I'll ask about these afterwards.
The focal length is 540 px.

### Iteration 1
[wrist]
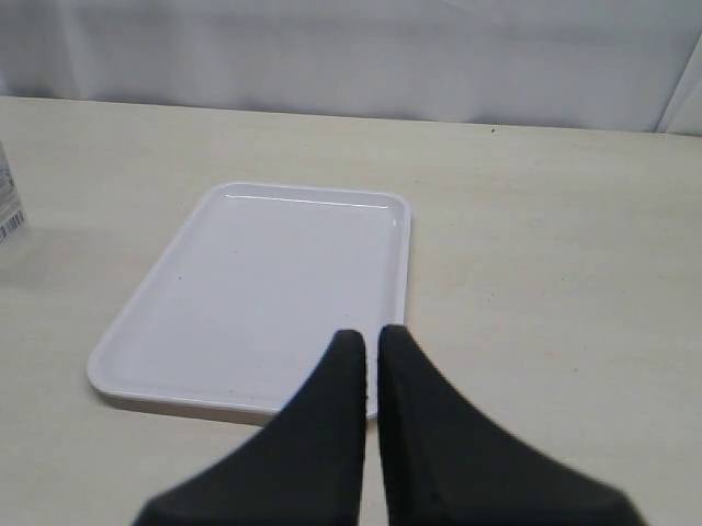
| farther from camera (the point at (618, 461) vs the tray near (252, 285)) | the tray near (252, 285) |
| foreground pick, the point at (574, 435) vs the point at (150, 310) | the point at (574, 435) |
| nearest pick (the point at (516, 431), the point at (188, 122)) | the point at (516, 431) |

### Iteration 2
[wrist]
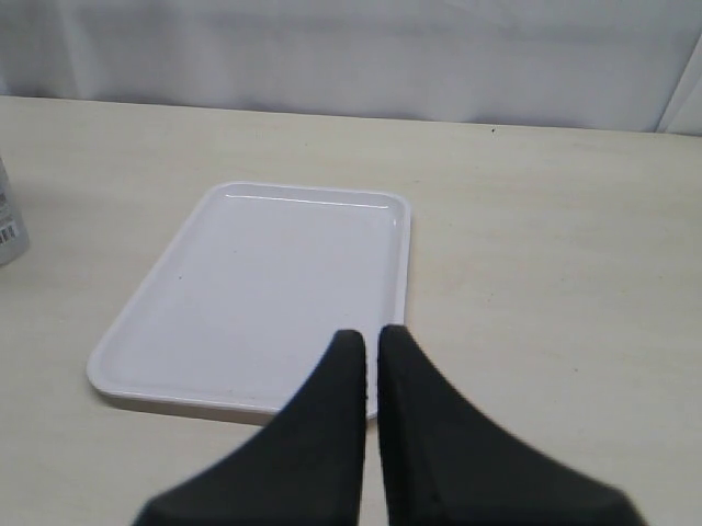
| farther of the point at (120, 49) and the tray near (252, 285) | the point at (120, 49) |
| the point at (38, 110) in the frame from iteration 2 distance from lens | 72 cm |
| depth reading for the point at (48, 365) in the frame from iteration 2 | 36 cm |
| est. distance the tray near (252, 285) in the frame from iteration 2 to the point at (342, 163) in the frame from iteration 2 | 23 cm |
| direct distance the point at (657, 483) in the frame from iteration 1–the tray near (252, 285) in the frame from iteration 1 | 29 cm |
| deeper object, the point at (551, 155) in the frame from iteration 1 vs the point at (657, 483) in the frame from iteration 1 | the point at (551, 155) in the frame from iteration 1 |
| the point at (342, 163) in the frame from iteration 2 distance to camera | 61 cm |
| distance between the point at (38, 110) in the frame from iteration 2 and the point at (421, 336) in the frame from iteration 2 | 62 cm |
